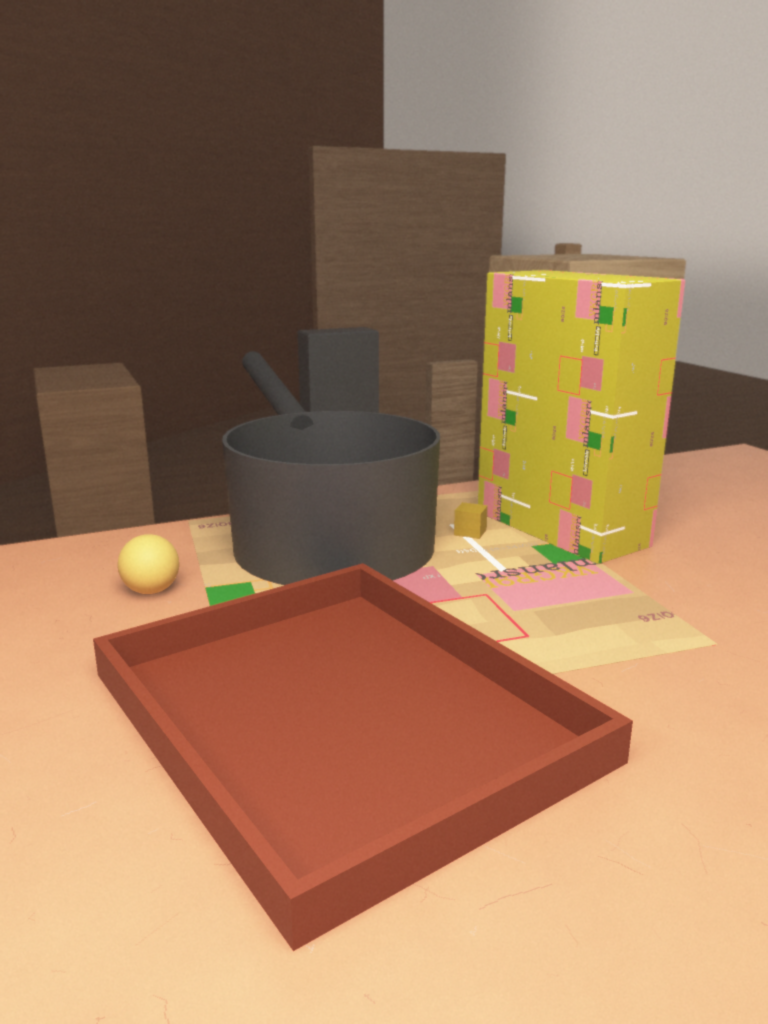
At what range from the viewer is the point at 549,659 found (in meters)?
0.49

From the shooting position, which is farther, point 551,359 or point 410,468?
point 551,359

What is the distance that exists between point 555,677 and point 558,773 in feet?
0.23

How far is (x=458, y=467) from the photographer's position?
7.578ft

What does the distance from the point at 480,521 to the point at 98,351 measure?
3403mm

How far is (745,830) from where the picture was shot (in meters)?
0.36

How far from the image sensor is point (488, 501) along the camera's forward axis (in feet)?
2.38

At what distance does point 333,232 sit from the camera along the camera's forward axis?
10.416 feet

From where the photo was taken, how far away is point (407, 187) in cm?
323.7

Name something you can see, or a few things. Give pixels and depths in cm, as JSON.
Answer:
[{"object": "ball", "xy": [148, 564], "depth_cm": 55.8}, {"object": "pot", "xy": [329, 500], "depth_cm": 56.2}]

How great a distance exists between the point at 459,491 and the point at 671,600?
0.911 feet

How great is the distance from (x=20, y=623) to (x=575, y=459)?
0.42m

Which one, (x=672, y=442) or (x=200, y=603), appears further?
(x=672, y=442)

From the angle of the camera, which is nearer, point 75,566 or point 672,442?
point 75,566

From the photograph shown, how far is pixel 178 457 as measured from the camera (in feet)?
12.43

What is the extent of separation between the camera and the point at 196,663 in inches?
19.02

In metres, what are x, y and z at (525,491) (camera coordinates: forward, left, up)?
(0.683, -0.120, 0.017)

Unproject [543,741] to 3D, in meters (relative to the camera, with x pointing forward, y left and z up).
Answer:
(0.411, -0.081, -0.117)
